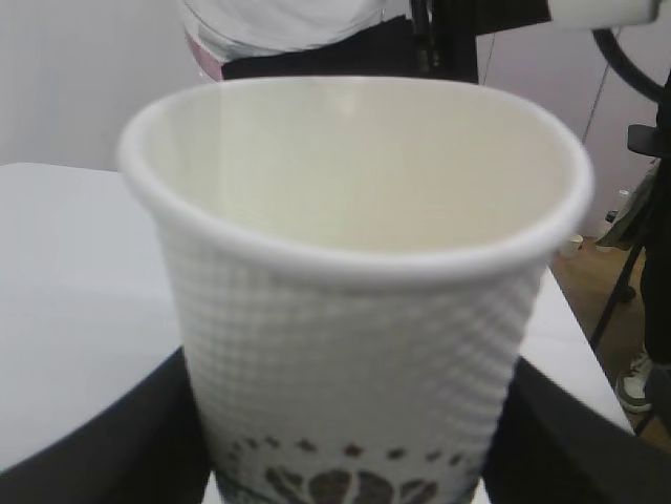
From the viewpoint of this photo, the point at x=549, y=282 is 18.4 inches away.
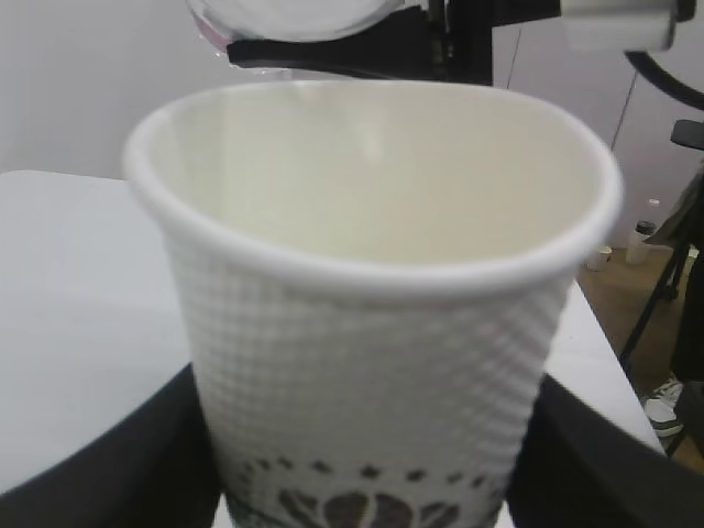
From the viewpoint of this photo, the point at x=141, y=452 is 2.9 inches away.
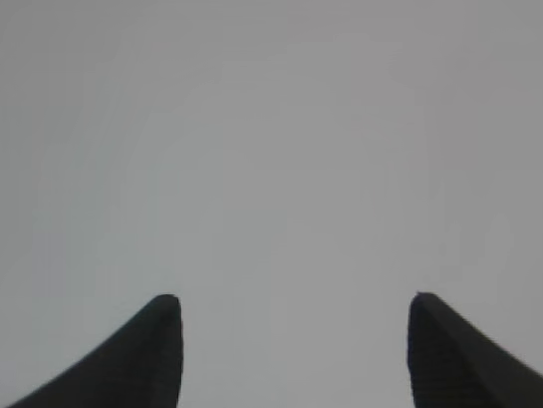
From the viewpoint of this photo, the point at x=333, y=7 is 16.9 inches away.
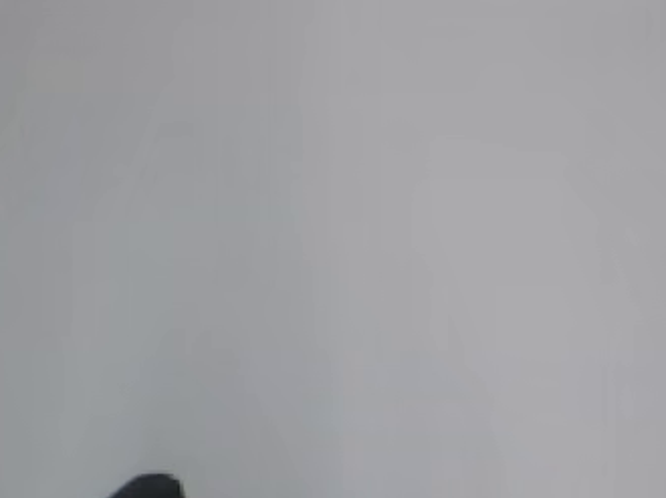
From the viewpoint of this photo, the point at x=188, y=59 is 22.3 inches away.
